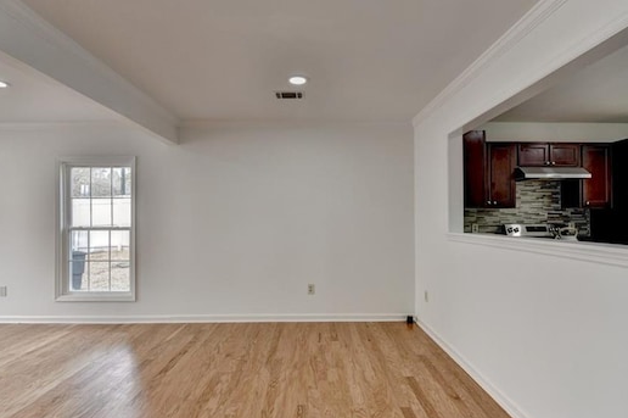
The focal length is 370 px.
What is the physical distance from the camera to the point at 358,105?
13.0 feet

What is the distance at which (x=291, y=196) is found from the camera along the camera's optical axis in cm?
468

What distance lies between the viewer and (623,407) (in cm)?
152

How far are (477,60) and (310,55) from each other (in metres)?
1.23

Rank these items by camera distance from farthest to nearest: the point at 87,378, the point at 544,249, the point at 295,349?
the point at 295,349
the point at 87,378
the point at 544,249

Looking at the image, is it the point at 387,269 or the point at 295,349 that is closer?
the point at 295,349

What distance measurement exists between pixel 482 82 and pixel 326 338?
2813 mm

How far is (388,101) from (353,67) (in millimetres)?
987

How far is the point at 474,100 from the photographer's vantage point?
2960 millimetres

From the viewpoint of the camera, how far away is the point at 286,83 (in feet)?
10.9

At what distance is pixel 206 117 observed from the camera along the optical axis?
452cm

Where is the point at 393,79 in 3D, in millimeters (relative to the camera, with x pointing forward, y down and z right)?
(3216, -1102, 687)

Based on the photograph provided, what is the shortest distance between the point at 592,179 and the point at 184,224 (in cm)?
496

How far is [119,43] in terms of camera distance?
8.51ft

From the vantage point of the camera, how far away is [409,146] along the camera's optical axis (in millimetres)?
4661

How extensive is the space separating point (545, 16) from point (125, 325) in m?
4.95

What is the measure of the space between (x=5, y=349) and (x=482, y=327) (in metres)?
4.46

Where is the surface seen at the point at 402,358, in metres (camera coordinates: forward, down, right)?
(3.30, 1.35, 0.80)

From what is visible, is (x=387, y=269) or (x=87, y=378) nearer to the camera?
(x=87, y=378)

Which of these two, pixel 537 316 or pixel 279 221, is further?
pixel 279 221

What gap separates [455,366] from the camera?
10.3 feet

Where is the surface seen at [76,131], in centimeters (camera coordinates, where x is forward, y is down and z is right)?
(476, -96, -293)

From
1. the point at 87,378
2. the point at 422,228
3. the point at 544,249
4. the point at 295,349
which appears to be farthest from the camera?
the point at 422,228
